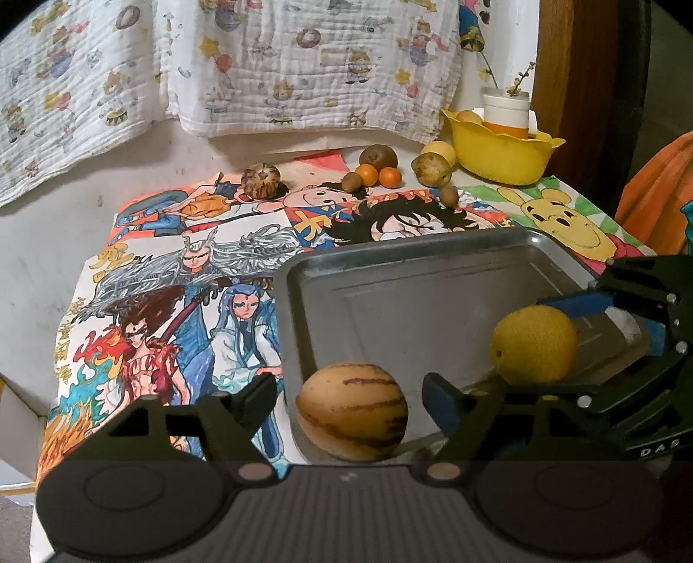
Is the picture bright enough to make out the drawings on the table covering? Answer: Yes, it's well lit
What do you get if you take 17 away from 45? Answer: Taking 17 away from 45 leaves 28.
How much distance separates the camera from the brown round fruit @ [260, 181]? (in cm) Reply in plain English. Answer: In camera coordinates, the brown round fruit @ [260, 181] has a depth of 38.8 cm.
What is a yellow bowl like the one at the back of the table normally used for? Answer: Holding food or small items
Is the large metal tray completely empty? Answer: No, it isn't
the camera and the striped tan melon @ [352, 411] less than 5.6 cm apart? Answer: No.
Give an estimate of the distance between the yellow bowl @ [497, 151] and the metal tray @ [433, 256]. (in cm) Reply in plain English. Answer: The actual distance between the yellow bowl @ [497, 151] and the metal tray @ [433, 256] is close to 26.2 cm.
